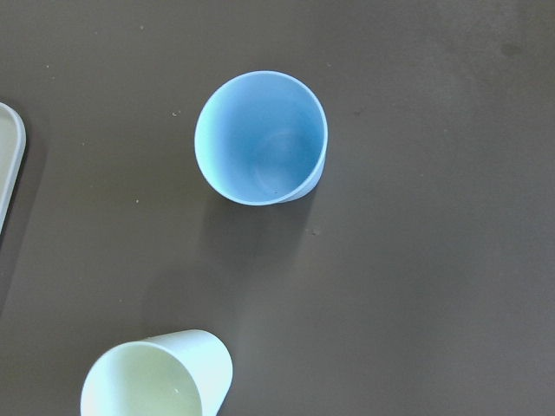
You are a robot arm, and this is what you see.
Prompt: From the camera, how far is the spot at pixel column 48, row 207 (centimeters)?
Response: Close to 34.5cm.

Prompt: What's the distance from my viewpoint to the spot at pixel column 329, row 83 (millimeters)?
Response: It's roughly 304mm from the lens.

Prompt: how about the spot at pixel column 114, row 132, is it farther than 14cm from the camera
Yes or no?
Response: yes

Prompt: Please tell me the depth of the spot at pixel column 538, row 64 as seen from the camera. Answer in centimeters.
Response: I'd estimate 27.4cm.

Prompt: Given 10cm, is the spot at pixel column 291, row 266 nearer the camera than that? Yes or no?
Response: no

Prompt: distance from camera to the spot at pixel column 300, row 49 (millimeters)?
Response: That's 311mm.

